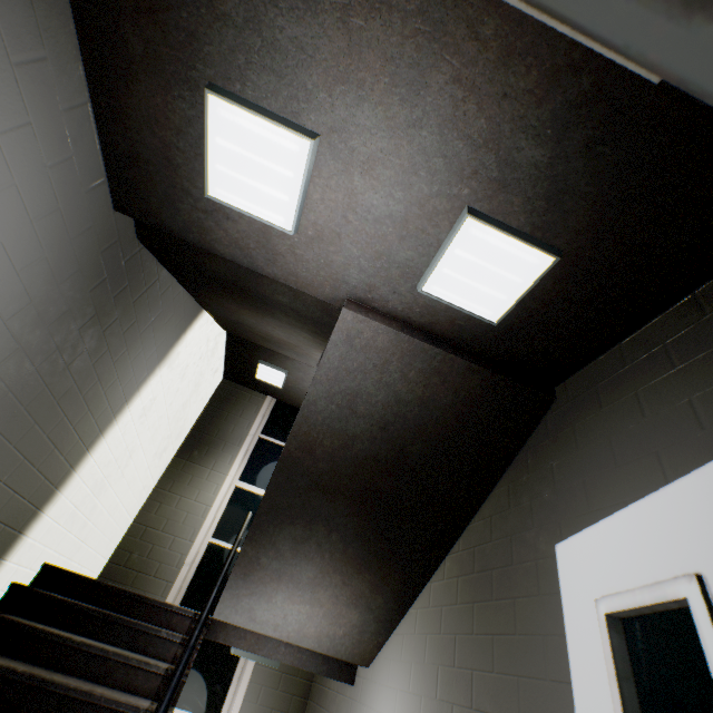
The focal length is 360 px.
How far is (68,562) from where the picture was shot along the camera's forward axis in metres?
3.51

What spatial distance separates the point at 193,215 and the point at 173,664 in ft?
10.7

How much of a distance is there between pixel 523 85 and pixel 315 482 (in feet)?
8.19

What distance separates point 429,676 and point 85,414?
3.12 meters

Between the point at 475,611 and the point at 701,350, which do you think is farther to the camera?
the point at 475,611

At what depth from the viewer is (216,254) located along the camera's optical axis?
2428 mm

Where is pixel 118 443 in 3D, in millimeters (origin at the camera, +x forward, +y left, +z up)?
(3521, 2349, -864)

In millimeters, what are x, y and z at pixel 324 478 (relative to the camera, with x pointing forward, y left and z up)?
(2600, 232, -890)

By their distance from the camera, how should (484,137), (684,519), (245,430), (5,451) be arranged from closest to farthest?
(684,519)
(484,137)
(5,451)
(245,430)

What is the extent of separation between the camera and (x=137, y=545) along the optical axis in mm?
4777

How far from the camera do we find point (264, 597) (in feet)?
9.96

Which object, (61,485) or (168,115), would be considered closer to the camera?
(168,115)

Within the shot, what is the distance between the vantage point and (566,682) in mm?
1537

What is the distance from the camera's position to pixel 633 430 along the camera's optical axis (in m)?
1.71

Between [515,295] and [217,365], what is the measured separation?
5.15 m

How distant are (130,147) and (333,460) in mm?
2198

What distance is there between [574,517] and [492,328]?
1.09 meters

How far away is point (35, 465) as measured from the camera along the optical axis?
95.2 inches

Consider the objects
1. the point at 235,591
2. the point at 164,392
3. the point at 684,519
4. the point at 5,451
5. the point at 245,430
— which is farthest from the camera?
the point at 245,430

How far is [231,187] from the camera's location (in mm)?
1822

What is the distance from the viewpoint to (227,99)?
1521mm

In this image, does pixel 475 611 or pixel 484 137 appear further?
pixel 475 611

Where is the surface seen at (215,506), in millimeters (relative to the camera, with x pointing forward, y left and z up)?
(5324, 2105, -2238)
